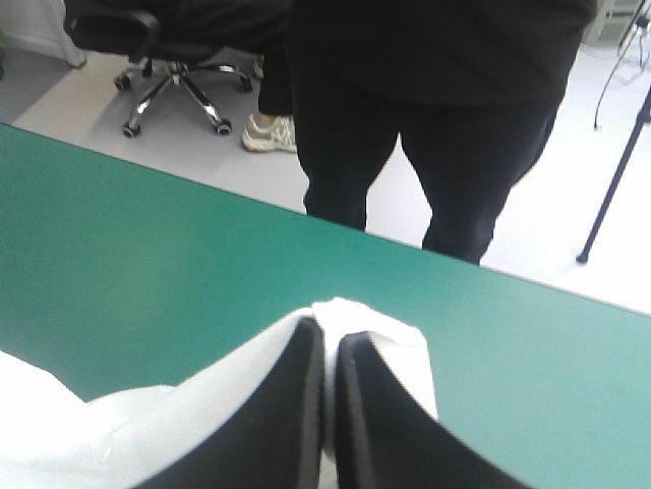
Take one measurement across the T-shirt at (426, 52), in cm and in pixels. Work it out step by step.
True size ≈ 35.3 cm
Edge pixels: (306, 52), (576, 52)
Size in the image = 576 - 306 = 270 px
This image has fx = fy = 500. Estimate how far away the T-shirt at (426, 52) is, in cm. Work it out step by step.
Distance from the camera = focal length × true size / size in the image = 500 × 35.3 / 270 = 65.4 cm
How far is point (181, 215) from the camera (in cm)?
58.6
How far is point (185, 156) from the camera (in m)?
1.776
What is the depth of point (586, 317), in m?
0.503
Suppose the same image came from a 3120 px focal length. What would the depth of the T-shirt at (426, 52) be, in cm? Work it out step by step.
Distance from the camera = focal length × true size / size in the image = 3120 × 35.3 / 270 = 407.9 cm
